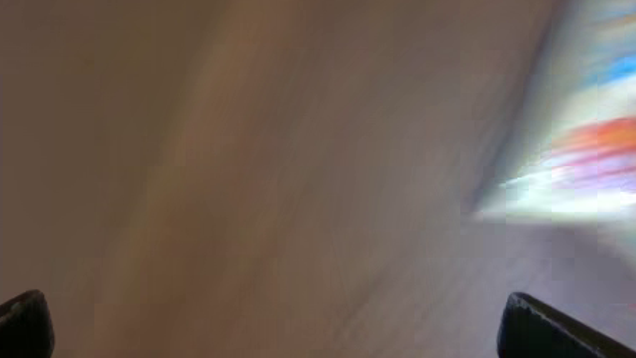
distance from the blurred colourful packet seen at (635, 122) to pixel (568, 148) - 32 mm
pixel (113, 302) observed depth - 500 mm
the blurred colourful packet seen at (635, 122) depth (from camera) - 249 mm
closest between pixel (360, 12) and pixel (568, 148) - Pixel (568, 148)
